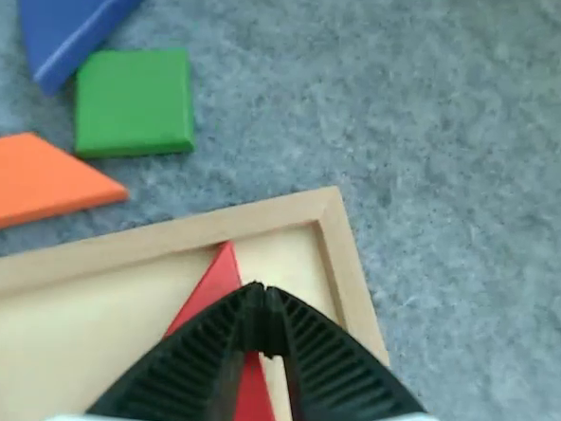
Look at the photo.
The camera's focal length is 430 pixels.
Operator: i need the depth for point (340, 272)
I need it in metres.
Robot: 0.132 m from the camera.
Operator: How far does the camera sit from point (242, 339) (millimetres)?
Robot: It's 108 mm away.
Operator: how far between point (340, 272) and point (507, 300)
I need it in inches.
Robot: About 2.4 in.
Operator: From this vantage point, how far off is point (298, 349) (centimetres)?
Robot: 9.6 cm from the camera.
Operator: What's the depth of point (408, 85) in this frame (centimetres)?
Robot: Somewhere near 16.3 cm.
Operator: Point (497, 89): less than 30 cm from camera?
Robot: yep
